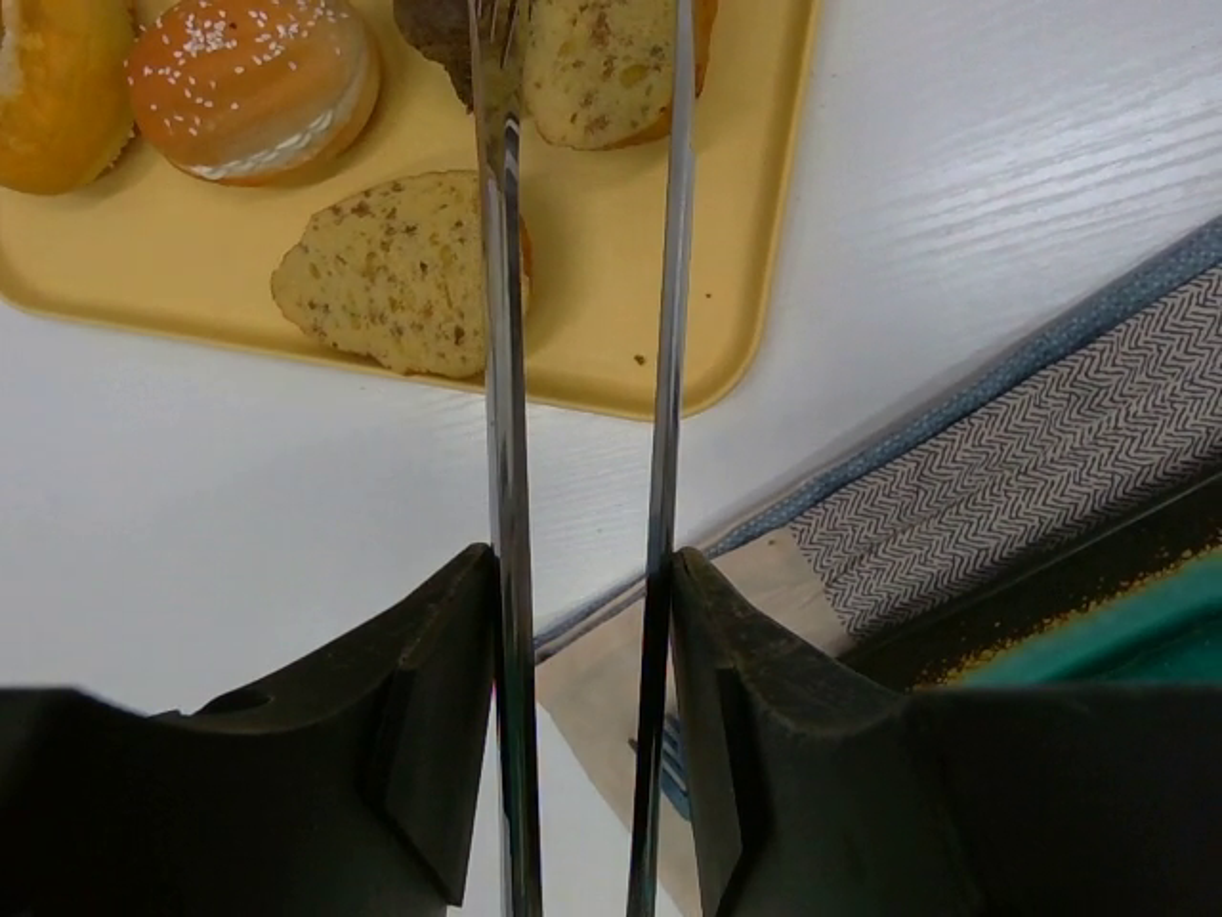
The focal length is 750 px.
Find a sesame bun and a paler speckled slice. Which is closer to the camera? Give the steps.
Sesame bun: pixel (249, 86), depth ≈ 21.2 cm
Paler speckled slice: pixel (394, 268), depth ≈ 23.6 cm
Depths: 21.2 < 23.6
Closer: sesame bun
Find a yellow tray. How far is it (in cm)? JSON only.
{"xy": [631, 344], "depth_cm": 24.5}
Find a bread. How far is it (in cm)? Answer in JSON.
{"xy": [592, 77], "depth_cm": 20.3}
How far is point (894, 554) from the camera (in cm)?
22.7
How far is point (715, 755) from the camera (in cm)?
7.9
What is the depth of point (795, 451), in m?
0.240
